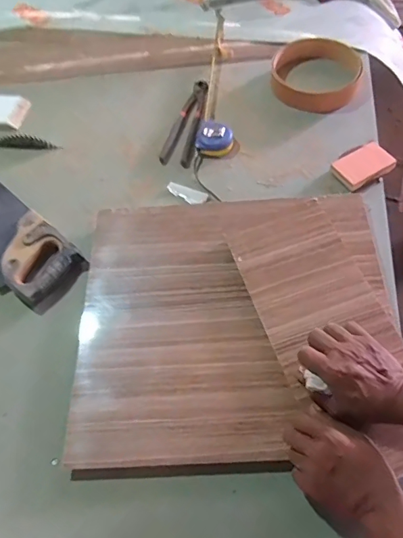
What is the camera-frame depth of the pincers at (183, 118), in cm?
88.2
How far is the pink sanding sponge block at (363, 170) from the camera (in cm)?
79.3
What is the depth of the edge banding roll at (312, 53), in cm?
92.1
